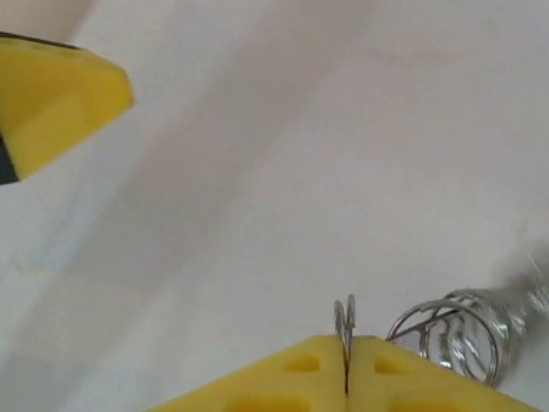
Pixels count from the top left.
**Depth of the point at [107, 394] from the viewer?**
37.8 cm, roughly.

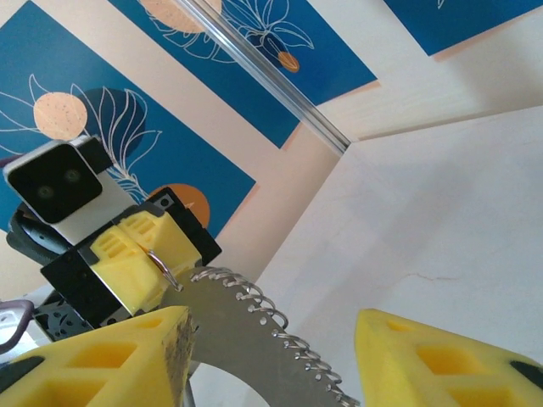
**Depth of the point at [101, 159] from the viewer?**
22.9 cm, roughly.

